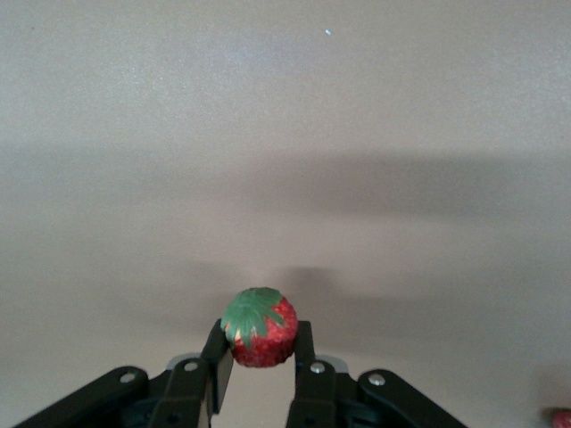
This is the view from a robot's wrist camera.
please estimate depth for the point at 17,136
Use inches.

7.3 in

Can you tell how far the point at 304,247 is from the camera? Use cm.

18.5 cm

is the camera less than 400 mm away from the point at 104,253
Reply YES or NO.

YES

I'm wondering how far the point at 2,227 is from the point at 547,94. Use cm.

29.6 cm

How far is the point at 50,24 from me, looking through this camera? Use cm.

17.0 cm

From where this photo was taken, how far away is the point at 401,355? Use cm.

19.6 cm

